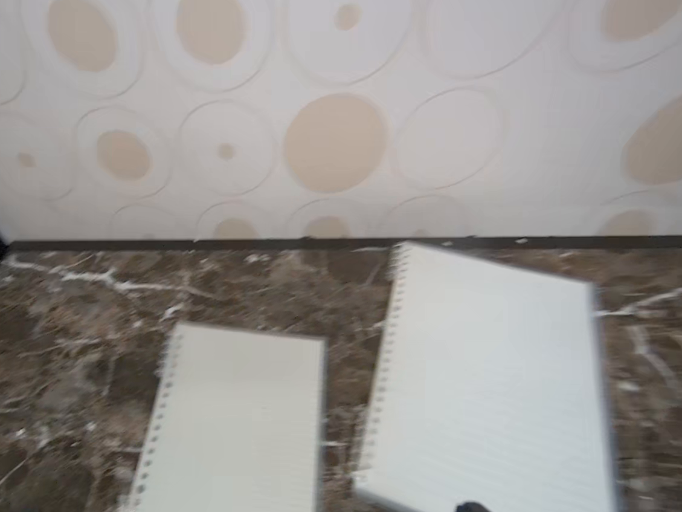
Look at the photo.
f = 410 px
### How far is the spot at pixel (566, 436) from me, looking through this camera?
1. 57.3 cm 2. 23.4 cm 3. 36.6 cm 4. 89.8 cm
3

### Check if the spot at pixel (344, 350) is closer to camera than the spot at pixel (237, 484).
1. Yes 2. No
2

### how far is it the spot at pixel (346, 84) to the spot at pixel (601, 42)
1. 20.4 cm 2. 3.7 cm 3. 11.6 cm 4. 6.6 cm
1

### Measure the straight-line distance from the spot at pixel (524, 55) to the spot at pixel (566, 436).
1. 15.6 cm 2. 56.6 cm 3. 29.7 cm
3

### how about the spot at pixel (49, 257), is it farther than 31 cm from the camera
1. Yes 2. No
1

